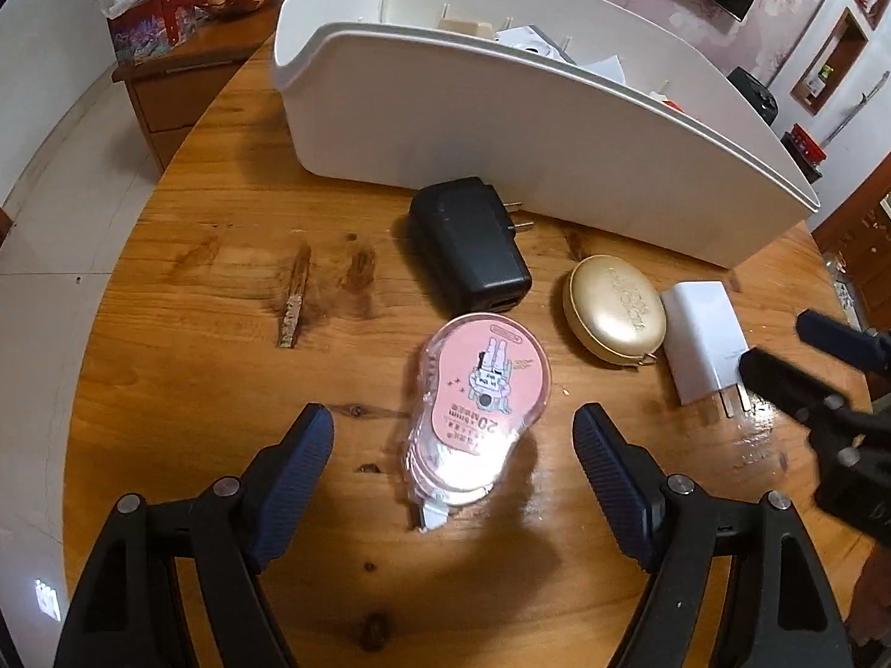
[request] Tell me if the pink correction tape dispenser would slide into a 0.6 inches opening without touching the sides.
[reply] No
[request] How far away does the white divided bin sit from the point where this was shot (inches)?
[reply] About 4.9 inches
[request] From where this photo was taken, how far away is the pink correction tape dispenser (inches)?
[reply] About 4.8 inches
